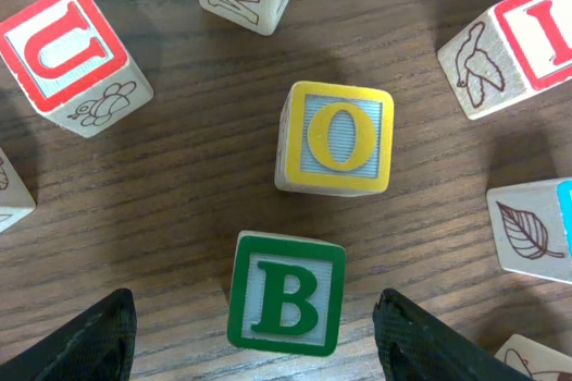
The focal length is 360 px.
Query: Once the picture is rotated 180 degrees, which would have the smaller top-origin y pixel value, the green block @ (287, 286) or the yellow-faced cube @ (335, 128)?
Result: the green block
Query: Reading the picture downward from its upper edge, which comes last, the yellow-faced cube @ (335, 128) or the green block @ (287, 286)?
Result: the green block
